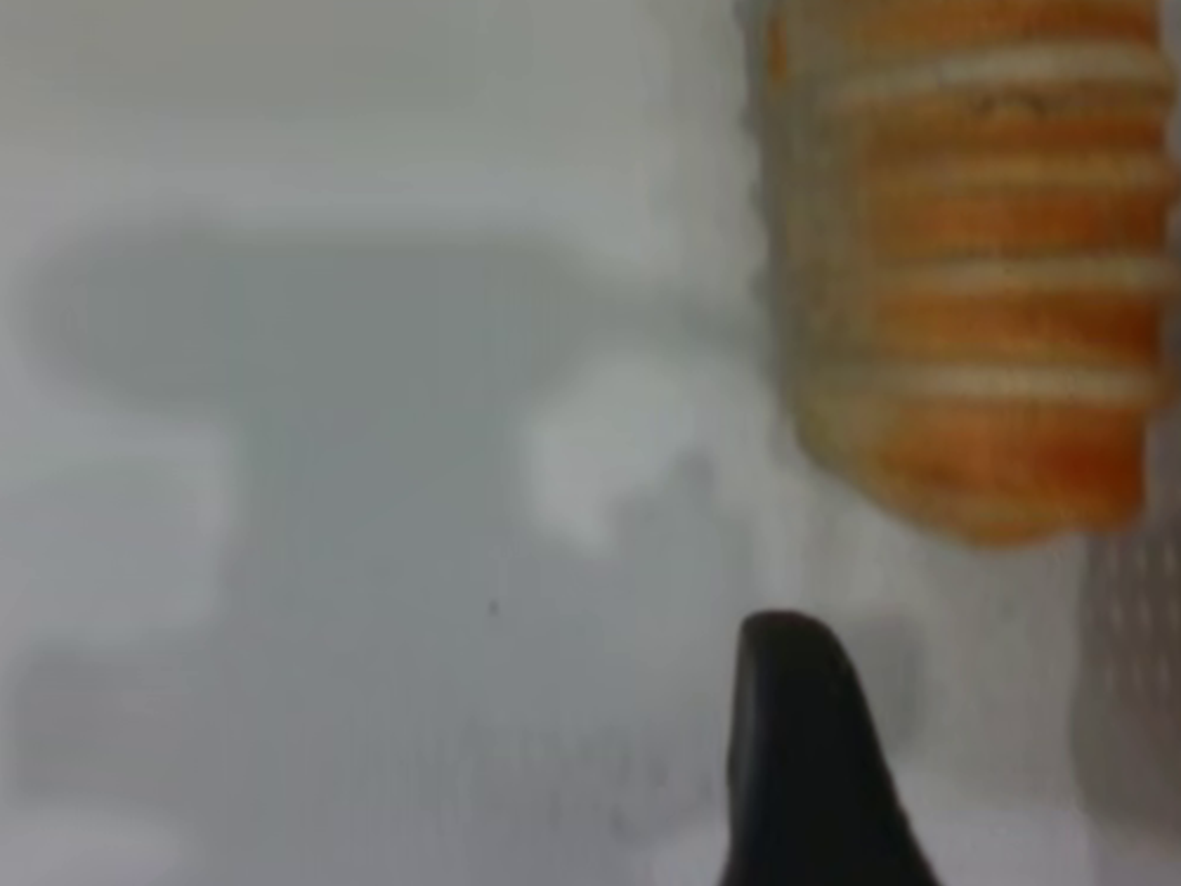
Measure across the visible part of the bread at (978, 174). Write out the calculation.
Real size ≈ 6.6 cm
Endpoints: (764, 174), (1179, 174)
Size in pixels = 1179 − 764 = 415 px
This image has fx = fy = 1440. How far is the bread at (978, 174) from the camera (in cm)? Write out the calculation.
Distance from the camera = focal length × real size ÷ size in pixels = 1440 × 6.6 ÷ 415 = 22.9 cm
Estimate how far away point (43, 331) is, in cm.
24.0
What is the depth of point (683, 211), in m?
0.256
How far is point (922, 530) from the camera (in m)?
0.261
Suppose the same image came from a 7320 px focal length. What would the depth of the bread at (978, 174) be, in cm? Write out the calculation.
Distance from the camera = focal length × real size ÷ size in pixels = 7320 × 6.6 ÷ 415 = 116.4 cm
